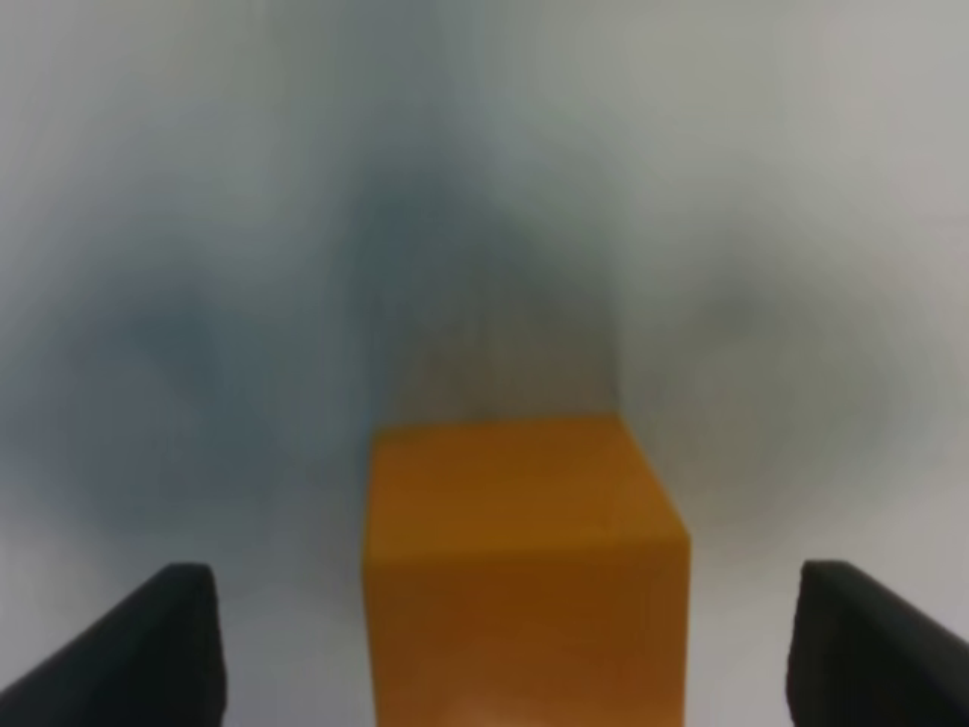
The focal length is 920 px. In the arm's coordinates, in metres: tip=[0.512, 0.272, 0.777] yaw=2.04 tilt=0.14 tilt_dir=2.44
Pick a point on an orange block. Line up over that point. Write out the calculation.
Orange block: at (586, 621)
Where the gripper would land: (517, 593)
Offset right in the picture ≈ 0.007 m
Offset up in the picture ≈ 0.002 m
Picture right, in the arm's axes = (cos(yaw), sin(yaw)) = (cos(2.04), sin(2.04)) = (-0.452, 0.892)
Picture up, in the arm's axes = (-sin(yaw), cos(yaw)) = (-0.892, -0.452)
Move = offset right * picture right + offset up * picture up = 0.007 * (-0.452, 0.892) + 0.002 * (-0.892, -0.452) = (-0.005, 0.005) m
Target = tip + move = (0.512, 0.272) + (-0.005, 0.005) = (0.507, 0.277) m
Distance to move = sqrt((-0.005)^2 + 0.005^2) = 0.007 m
Already lined up (within 0.02 m)? 0.007 < 0.02, so yes
